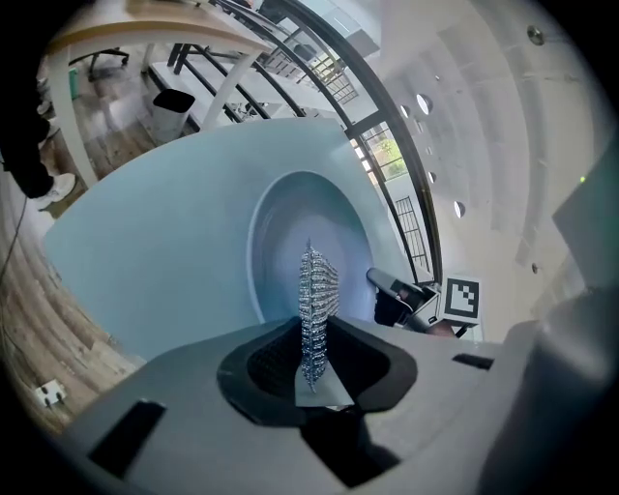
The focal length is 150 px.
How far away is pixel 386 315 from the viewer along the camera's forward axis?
0.222 metres

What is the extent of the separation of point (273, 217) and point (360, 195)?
37.4 centimetres

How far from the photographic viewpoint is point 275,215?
14.9 centimetres

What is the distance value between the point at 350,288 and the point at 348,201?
0.148 meters

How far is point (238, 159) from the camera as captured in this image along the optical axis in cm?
13.7

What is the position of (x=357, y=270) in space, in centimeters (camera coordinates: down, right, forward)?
(4.4, 8.5, 25.9)

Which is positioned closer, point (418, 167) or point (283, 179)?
point (283, 179)

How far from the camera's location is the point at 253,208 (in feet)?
0.466

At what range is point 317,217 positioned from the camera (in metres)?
0.211

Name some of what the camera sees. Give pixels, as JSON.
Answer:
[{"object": "mesh", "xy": [316, 285]}]

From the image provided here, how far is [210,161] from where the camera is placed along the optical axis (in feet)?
0.369

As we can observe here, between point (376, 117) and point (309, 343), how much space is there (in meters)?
0.858

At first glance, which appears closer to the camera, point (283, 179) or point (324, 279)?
point (324, 279)

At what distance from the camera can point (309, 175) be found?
6.74 inches

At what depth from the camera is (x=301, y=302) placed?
0.092 meters

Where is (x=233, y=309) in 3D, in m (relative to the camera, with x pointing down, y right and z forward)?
(0.052, -0.063, 0.106)

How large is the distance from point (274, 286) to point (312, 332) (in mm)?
63

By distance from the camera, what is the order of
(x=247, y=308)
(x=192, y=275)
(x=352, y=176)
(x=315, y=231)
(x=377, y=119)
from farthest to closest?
(x=377, y=119) > (x=352, y=176) > (x=315, y=231) > (x=247, y=308) > (x=192, y=275)
